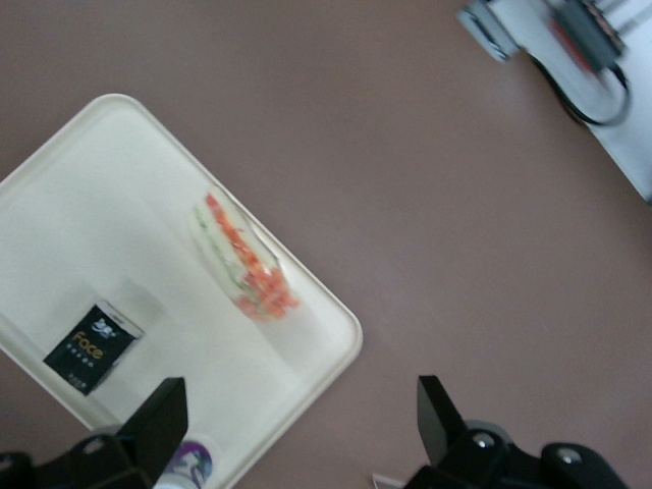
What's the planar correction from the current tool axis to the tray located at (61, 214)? 270 mm to the left, 53 mm up
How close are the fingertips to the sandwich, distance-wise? ~230 mm
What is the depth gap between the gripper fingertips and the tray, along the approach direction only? ~255 mm
